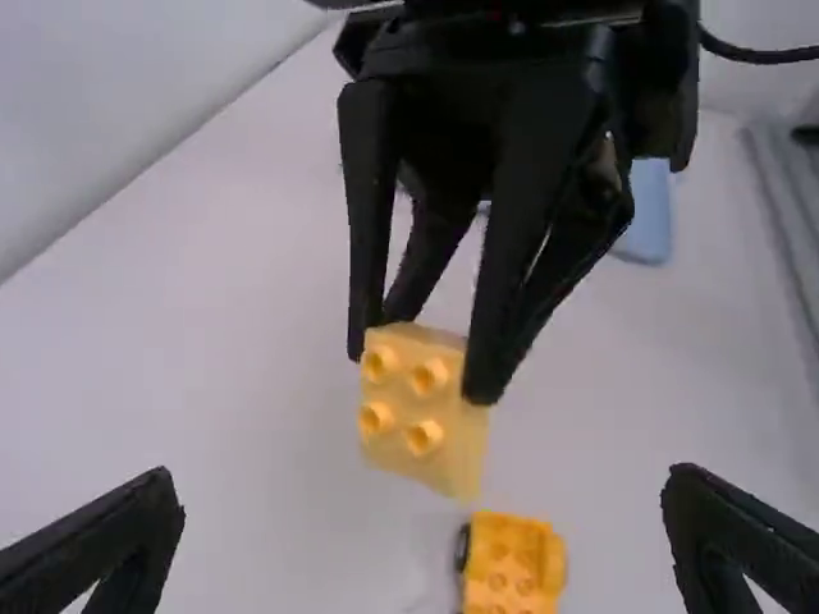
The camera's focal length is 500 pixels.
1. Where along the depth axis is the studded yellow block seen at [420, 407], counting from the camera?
Roughly 13 centimetres.
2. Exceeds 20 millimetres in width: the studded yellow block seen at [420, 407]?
Yes.
